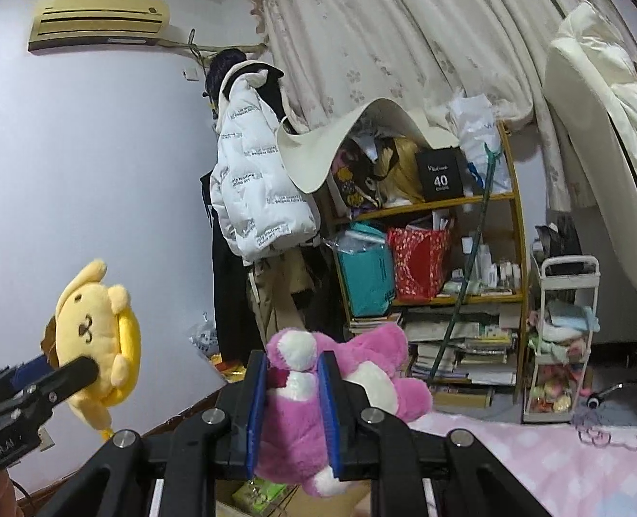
> How far does the camera sit from point (396,291)?
104.5 cm.
> Using depth, how far is point (364,251) from point (502,217)?
58.0 cm.
> What depth would a depth sensor at the camera report for point (339,64)?
115.4 cm.
